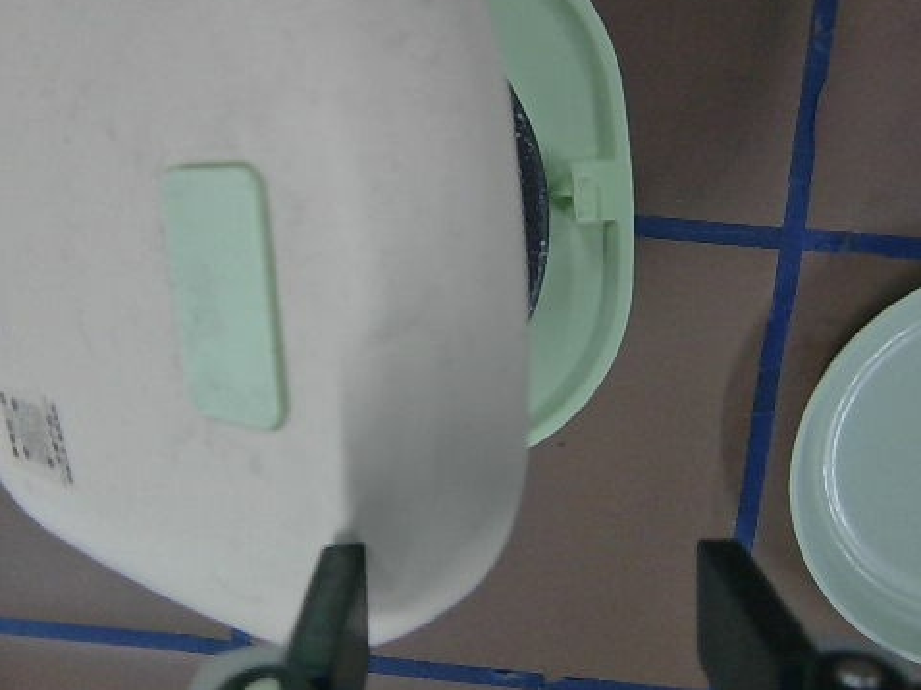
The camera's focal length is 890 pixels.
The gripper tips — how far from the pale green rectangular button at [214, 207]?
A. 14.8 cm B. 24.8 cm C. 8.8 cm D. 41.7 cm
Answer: C
